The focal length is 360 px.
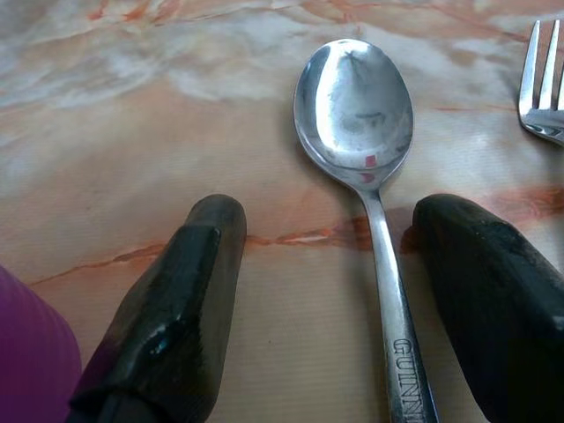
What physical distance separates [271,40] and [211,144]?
6.9cm

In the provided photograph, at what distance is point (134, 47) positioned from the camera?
17.2 cm

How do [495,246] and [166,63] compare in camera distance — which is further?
[166,63]

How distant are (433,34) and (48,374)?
18.1cm

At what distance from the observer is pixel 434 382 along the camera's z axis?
0.258 feet

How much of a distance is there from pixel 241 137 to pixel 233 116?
0.039 feet

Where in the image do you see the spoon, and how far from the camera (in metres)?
[356, 115], 0.121 metres

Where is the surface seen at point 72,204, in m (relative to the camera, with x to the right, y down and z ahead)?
(-0.070, 0.000, 0.118)

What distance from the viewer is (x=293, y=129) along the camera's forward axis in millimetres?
127

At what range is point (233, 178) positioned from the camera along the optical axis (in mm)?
117

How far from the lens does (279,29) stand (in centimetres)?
16.8

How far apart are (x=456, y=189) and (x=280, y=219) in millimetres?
54

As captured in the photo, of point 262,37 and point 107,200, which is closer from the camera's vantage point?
point 107,200

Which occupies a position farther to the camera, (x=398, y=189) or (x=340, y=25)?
(x=340, y=25)

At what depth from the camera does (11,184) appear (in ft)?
0.413

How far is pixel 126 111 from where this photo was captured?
144 mm

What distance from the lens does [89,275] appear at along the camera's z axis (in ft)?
0.332

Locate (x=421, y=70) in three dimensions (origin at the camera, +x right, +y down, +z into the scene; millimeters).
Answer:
(56, -53, 140)
